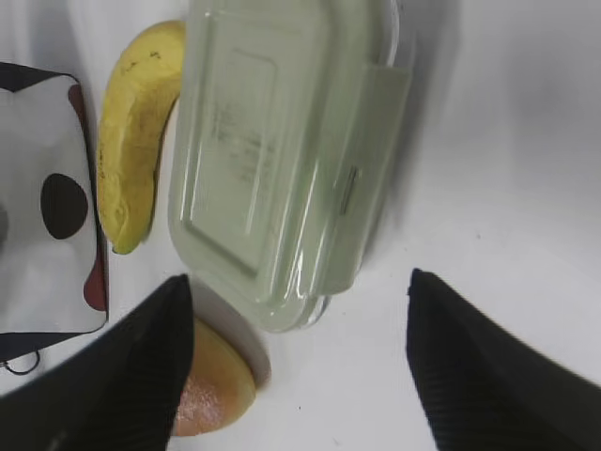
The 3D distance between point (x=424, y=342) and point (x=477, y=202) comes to 9 centimeters.
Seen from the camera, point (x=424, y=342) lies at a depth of 11 centimeters.
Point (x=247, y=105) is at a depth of 18 centimeters.
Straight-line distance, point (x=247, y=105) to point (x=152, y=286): 24 centimeters.
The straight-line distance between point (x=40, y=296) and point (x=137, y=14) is 24 centimeters.
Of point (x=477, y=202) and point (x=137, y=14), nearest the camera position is point (x=477, y=202).
